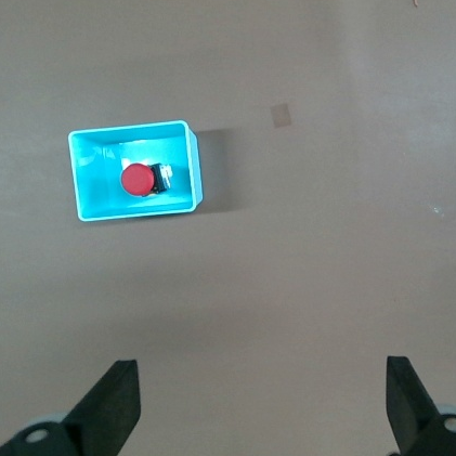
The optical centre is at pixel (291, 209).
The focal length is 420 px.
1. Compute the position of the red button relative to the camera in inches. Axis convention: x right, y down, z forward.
(-7.1, -1.5, 19.4)
